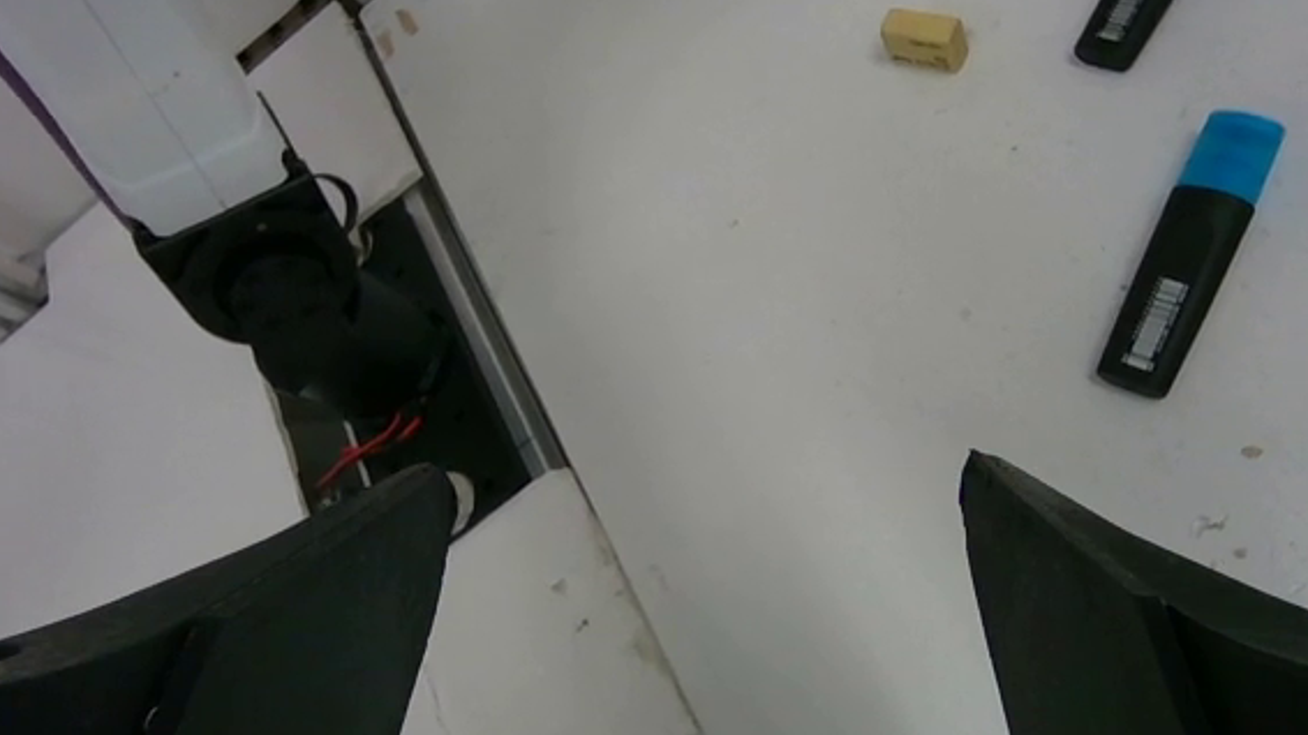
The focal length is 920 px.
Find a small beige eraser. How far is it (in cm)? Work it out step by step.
Location: (920, 38)
Edges: (880, 29), (967, 47)
Apparent size = sqrt((967 - 880)**2 + (47 - 29)**2) = 89 px
Physical size ~ 3.6 cm
Distance = focal length * physical size / apparent size = 920 * 3.6 / 89 = 37.2 cm
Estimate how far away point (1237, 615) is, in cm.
8.1
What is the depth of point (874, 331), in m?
0.357
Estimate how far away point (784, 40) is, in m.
0.432
